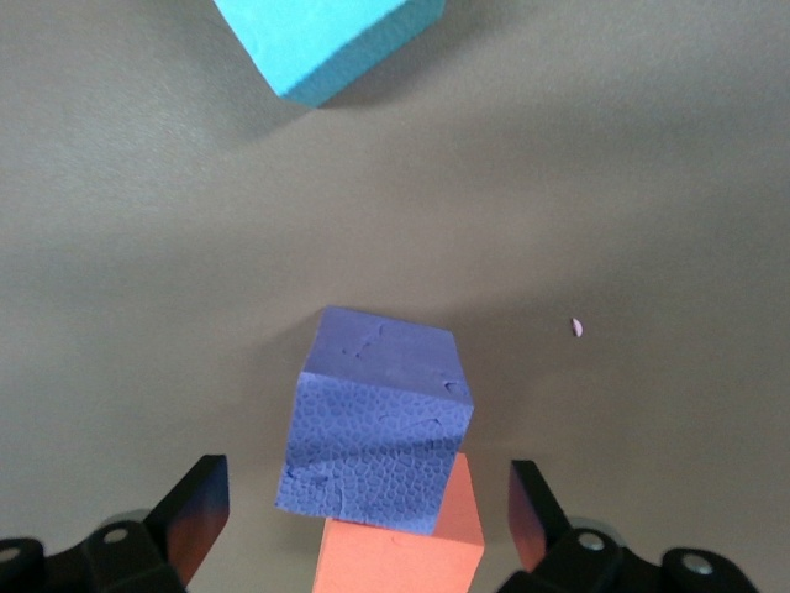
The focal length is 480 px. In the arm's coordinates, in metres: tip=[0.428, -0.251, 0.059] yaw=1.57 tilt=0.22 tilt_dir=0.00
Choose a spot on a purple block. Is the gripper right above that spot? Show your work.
Purple block: at (375, 426)
Where the gripper would land: (369, 473)
Error right in the image: about 0.003 m
Error up in the image: about 0.020 m
Image right, in the arm's axes = (cos(yaw), sin(yaw)) = (cos(1.57), sin(1.57)) = (0.001, 1.000)
Image up, in the arm's axes = (-sin(yaw), cos(yaw)) = (-1.000, 0.001)
Move = error right * image right + error up * image up = 0.003 * (0.001, 1.000) + 0.020 * (-1.000, 0.001) = (-0.020, 0.003) m
Goal = tip + move = (0.428, -0.251) + (-0.020, 0.003) = (0.408, -0.248) m
Length of the move = sqrt((-0.020)^2 + 0.003^2) = 0.02022 m
Lined up (within 0.02 m)? 0.02022 >= 0.02, so no
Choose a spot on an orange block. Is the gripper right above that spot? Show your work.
Orange block: at (401, 551)
Where the gripper would land: (369, 473)
Error right in the image: about 0.011 m
Error up in the image: about -0.039 m
Image right, in the arm's axes = (cos(yaw), sin(yaw)) = (cos(1.57), sin(1.57)) = (0.001, 1.000)
Image up, in the arm's axes = (-sin(yaw), cos(yaw)) = (-1.000, 0.001)
Move = error right * image right + error up * image up = 0.011 * (0.001, 1.000) + (-0.039) * (-1.000, 0.001) = (0.039, 0.011) m
Goal = tip + move = (0.428, -0.251) + (0.039, 0.011) = (0.467, -0.240) m
Length of the move = sqrt(0.039^2 + 0.011^2) = 0.041 m
Lined up (within 0.02 m)? 0.041 >= 0.02, so no
